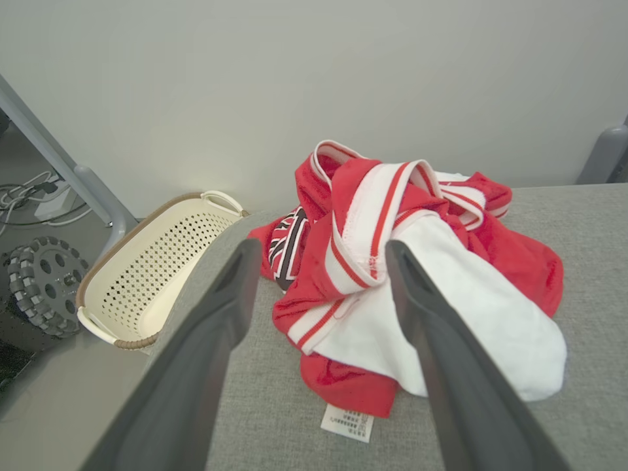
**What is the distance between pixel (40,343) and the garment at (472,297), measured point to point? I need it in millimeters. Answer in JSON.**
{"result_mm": 827}

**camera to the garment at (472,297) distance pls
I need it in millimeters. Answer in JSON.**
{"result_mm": 151}

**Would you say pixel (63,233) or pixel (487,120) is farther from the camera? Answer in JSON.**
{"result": "pixel (63,233)"}

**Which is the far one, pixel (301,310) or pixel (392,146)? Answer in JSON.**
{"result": "pixel (392,146)"}

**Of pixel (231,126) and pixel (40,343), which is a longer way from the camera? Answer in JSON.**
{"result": "pixel (40,343)"}

